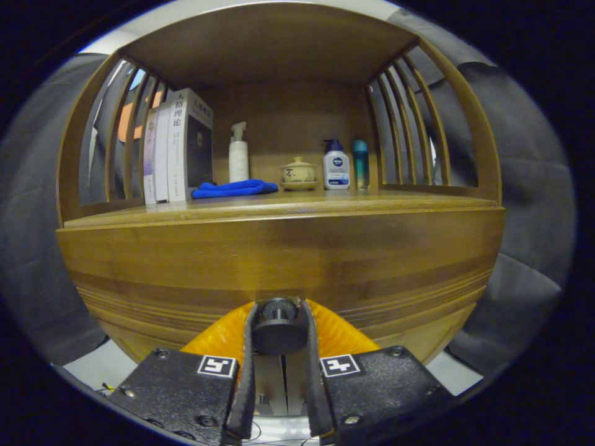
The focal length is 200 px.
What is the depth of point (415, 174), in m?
0.302
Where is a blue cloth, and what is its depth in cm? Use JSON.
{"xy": [251, 186], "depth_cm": 33.2}
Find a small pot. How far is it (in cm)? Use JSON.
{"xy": [298, 171], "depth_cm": 38.2}
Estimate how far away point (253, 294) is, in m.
0.126
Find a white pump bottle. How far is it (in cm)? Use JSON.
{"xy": [237, 149], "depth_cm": 40.3}
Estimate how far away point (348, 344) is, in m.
0.078
